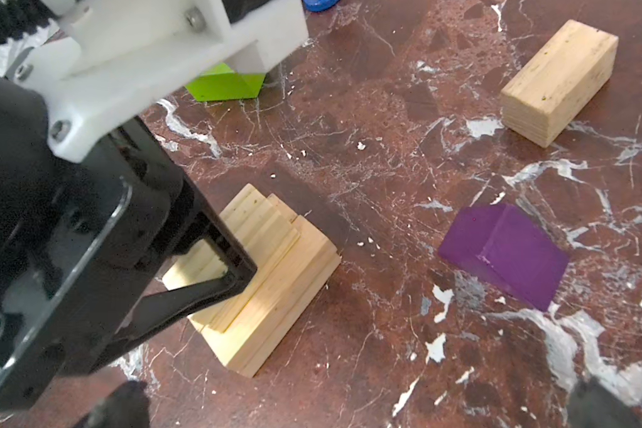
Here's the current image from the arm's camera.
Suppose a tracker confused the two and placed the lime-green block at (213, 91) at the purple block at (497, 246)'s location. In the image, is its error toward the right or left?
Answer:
Right
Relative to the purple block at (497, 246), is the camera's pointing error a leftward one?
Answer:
Yes
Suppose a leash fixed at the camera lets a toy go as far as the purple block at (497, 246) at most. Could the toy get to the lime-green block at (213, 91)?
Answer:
No
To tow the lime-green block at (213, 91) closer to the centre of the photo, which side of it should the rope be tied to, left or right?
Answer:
Right
